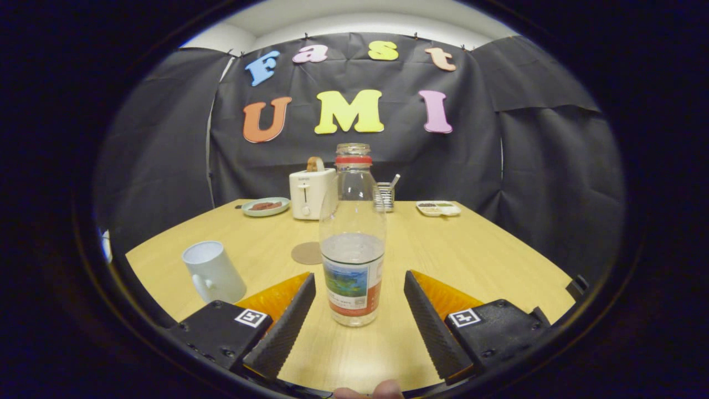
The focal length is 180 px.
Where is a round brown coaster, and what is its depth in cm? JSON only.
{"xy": [306, 255], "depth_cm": 33.8}
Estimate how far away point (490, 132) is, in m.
0.73
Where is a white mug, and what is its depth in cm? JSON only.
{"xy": [217, 281], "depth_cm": 17.0}
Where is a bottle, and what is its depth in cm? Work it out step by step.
Location: (353, 215)
Endpoints: (320, 234), (385, 234)
Apparent size = 385 - 320 = 65 px
Real size ≈ 5.5 cm
Distance from the camera = focal length · real size / apparent size = 180 · 5.5 / 65 = 15.2 cm
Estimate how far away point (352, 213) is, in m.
0.14
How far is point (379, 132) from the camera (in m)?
0.79
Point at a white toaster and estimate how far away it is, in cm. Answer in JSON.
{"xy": [308, 182], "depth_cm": 50.4}
